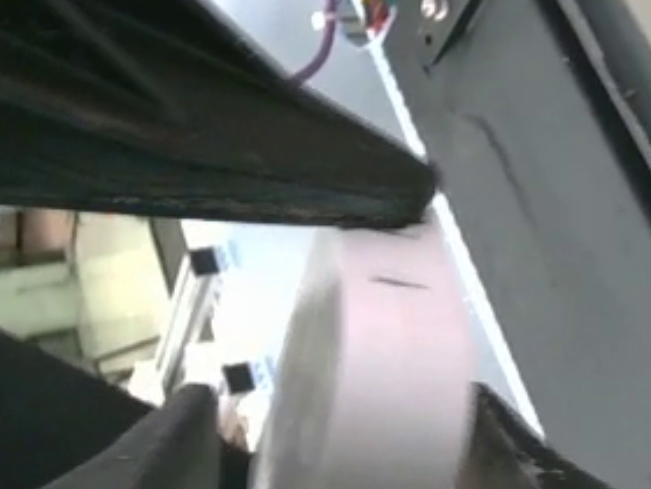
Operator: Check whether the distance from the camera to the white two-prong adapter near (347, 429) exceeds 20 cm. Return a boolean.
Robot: false
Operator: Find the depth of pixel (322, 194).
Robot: 12.2 cm
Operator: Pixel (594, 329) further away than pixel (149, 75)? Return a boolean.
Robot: true
